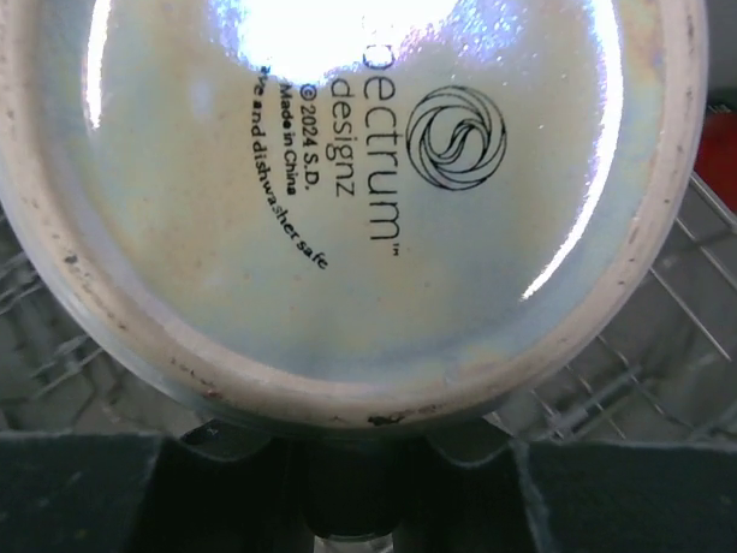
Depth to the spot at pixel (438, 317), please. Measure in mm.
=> 71
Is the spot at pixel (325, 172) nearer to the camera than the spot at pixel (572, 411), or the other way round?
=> spot at pixel (325, 172)
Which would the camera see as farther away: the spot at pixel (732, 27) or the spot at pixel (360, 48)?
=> spot at pixel (732, 27)
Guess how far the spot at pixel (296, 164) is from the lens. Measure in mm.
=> 67
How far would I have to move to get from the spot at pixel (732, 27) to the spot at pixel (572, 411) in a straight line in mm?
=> 307
